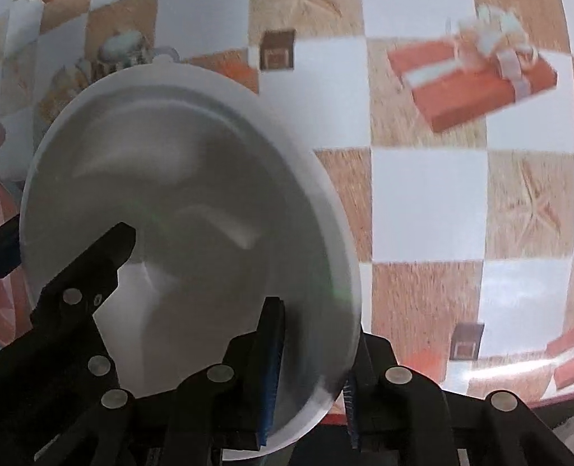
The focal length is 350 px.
Question: Say the depth of the spot at (x=472, y=82). Use m. Just the number.
Answer: 0.154

Question: I want to know how far the spot at (x=471, y=82) is from the spot at (x=216, y=41). Use m. Just the number.
Answer: 0.150

Question: I'd like the distance from the camera to the spot at (x=332, y=85). Use m. Just the number.
Answer: 0.172

Question: depth check: the spot at (x=471, y=82) beyond the spot at (x=9, y=162)? (yes/no)
Answer: no

Question: Camera distance of the spot at (x=216, y=41) in m? Just the number.
Answer: 0.179

Question: I want to know how far the spot at (x=357, y=24) is from the camera. Use m. Just the number.
Answer: 0.160

